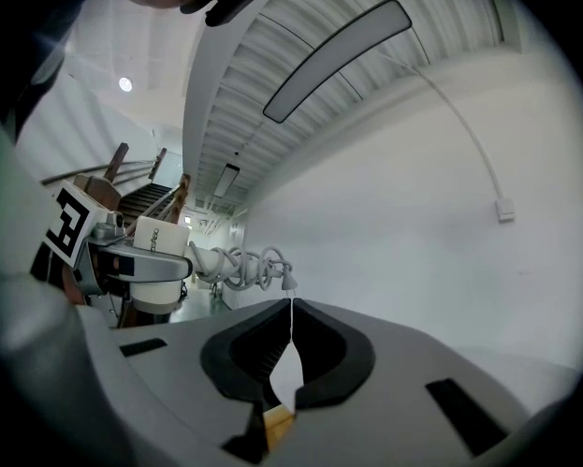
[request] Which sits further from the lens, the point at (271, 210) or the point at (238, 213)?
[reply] the point at (238, 213)
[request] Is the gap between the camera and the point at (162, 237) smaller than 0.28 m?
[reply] yes
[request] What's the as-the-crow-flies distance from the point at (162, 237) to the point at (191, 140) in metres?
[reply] 1.93 m
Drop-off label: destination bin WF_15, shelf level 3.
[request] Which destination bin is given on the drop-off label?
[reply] The destination bin is WF_15.
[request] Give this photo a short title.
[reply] Gripper in a white-walled room
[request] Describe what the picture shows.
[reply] A wide-angle view past a gripper with black jaws shows a white-walled room with a ribbed ceiling, a long ceiling light, a white and grey device with a coiled cable, and a staircase at the left.
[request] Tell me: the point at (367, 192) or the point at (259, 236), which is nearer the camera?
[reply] the point at (367, 192)
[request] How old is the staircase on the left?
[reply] The photo can't tell us how old the staircase is.
